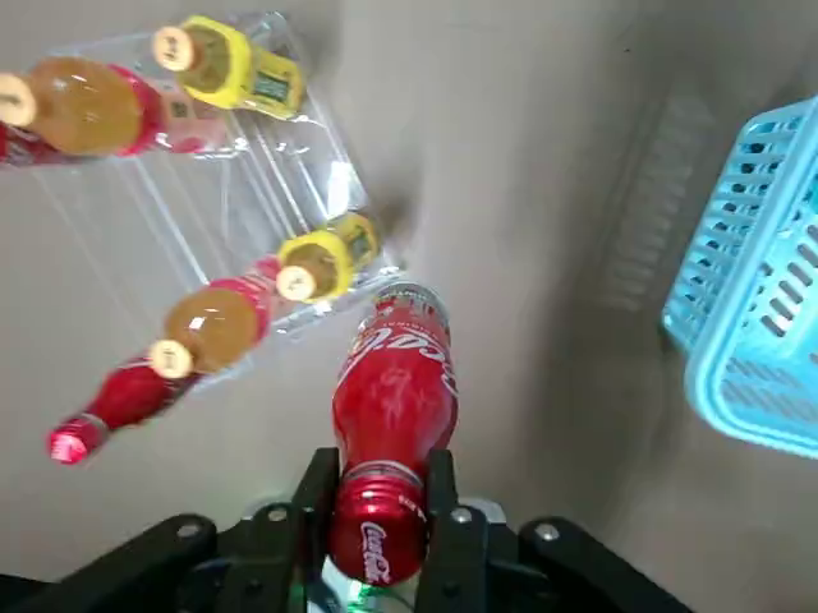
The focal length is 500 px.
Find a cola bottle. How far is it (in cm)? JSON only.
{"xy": [390, 402], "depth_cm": 17.4}
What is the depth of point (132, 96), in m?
0.357
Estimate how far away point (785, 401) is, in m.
0.488
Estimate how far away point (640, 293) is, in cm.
58.7
